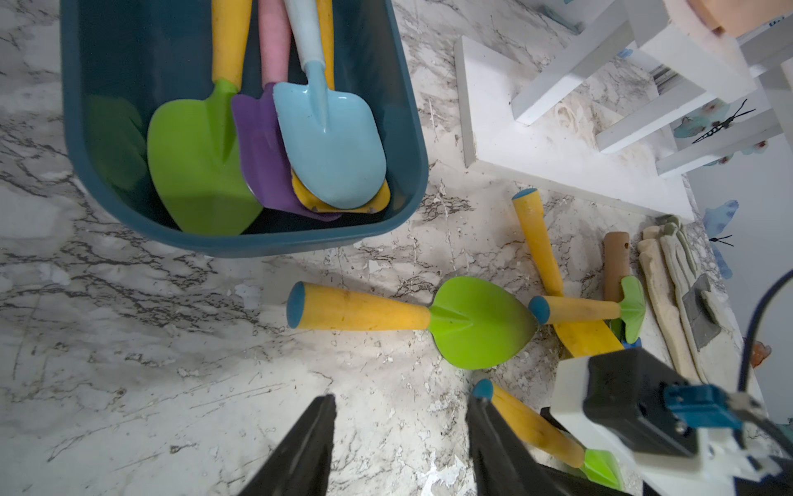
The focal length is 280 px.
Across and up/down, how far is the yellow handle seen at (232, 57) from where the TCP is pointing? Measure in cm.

You point straight at the yellow handle seen at (232, 57) after moving 11.4 cm to the left and 11.4 cm up.

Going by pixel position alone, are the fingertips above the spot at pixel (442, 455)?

Yes.

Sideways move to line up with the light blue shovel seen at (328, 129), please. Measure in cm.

The left-right offset of the light blue shovel seen at (328, 129) with respect to the end effector is 5.1 cm to the left.

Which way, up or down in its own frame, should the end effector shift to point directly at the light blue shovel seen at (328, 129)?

In the tool frame, pointing straight at the light blue shovel seen at (328, 129) requires the gripper to move up.

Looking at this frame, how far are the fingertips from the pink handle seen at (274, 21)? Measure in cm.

The gap from the gripper tips to the pink handle seen at (274, 21) is around 25.1 cm.

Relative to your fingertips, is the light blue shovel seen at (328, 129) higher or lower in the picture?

The light blue shovel seen at (328, 129) is higher in the picture.

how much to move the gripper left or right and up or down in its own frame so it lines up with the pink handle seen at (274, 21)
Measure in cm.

The alignment correction needed for the pink handle seen at (274, 21) in the end effector's frame is 9.2 cm to the left and 13.7 cm up.

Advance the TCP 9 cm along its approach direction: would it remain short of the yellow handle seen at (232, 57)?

Yes.

